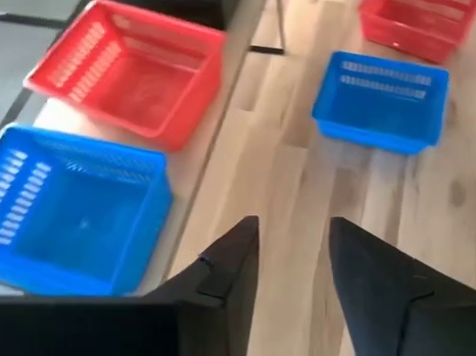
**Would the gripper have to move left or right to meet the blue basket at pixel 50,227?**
Left.

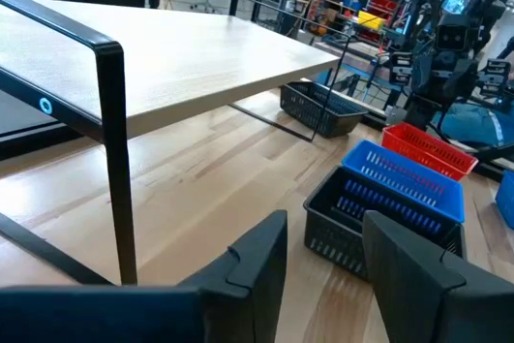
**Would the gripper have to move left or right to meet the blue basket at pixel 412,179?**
Right.

